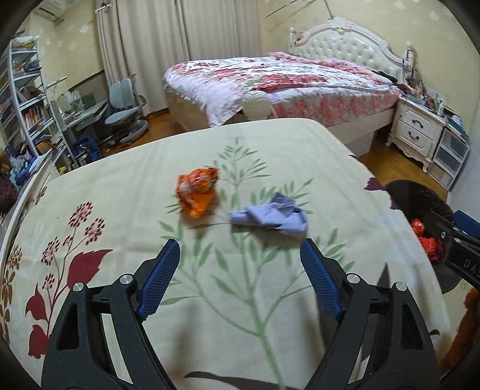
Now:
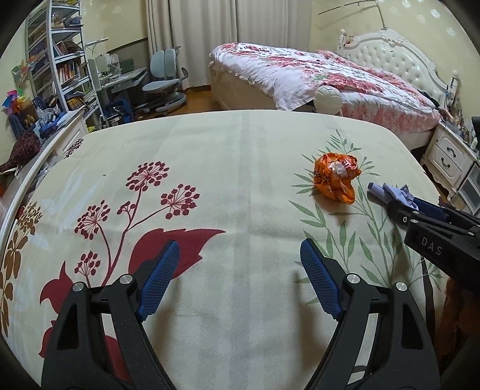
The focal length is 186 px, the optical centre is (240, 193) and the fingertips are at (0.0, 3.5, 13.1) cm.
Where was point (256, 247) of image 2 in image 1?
[128, 259]
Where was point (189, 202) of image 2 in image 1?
[98, 231]
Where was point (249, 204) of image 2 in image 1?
[130, 228]
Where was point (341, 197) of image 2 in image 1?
[191, 212]
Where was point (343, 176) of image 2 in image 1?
[188, 192]
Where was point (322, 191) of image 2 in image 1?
[185, 208]
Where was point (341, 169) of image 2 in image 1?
[186, 185]
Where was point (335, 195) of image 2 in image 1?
[187, 211]
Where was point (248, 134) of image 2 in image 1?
[149, 165]
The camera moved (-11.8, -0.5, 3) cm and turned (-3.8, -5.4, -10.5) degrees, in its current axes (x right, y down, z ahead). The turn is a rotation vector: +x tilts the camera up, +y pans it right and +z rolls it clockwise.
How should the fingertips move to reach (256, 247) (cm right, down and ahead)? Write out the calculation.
Match in image 1: (128, 259)
Lens distortion: too large to triangulate
Depth by eye ≈ 13.6 cm
Right of the camera = (x - centre x) × depth / focal length = (256 - 240) × 13.6 / 186 = 1.2 cm
Down from the camera = (y - centre y) × depth / focal length = (247 - 193) × 13.6 / 186 = 3.9 cm
From the fingertips = (right, down, depth) - fingertips = (1.2, 3.9, 13.6) - (0.0, 3.5, 13.1) = (1.2, 0.4, 0.5) cm
Is that point where the fingertips would close? yes
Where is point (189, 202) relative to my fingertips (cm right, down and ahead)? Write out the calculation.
Match in image 1: (98, 231)
Lens distortion: too large to triangulate
Depth by eye ≈ 16.9 cm
Right of the camera ≈ -4.8 cm
Down from the camera ≈ 0.8 cm
From the fingertips = (right, down, depth) - fingertips = (-4.8, 0.8, 16.9) - (0.0, 3.5, 13.1) = (-4.8, -2.7, 3.8) cm
Is that point where the fingertips would close? no
